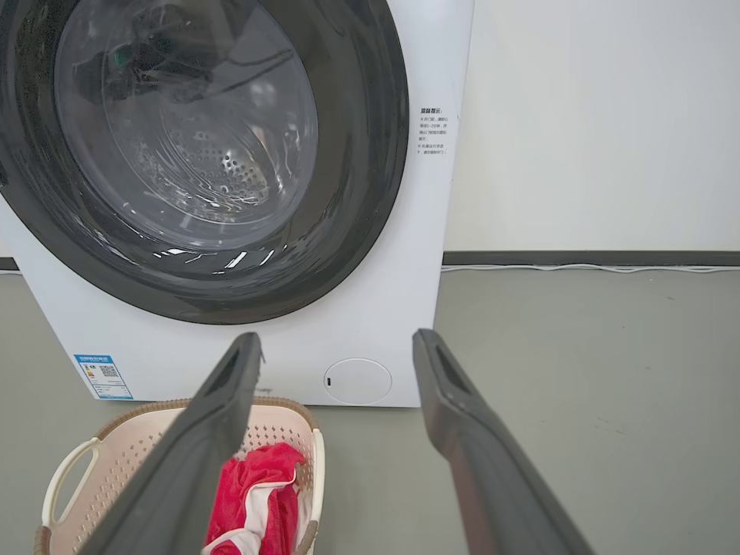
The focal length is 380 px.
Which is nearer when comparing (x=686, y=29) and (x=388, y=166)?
(x=388, y=166)

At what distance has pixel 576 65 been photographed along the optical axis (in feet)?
2.568

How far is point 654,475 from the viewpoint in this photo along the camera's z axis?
1.888ft

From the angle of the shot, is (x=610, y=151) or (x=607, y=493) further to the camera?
(x=610, y=151)

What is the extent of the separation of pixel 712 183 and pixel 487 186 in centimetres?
51.3

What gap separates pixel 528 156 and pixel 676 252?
0.492 m

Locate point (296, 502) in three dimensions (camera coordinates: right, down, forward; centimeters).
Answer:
(-9.0, 27.6, 45.7)

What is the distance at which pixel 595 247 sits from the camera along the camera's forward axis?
3.402ft

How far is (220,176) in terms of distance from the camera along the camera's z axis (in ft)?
1.537

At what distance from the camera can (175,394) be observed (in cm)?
64.9

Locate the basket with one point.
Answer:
(138, 455)

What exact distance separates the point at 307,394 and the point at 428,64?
517 millimetres

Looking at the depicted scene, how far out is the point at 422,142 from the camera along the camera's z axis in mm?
416

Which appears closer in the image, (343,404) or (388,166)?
(388,166)

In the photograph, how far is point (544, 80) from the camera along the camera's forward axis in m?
0.797

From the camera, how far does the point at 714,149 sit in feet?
2.913

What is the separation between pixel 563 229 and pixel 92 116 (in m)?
1.005

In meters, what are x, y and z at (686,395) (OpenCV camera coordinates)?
(0.539, 0.202, 0.691)
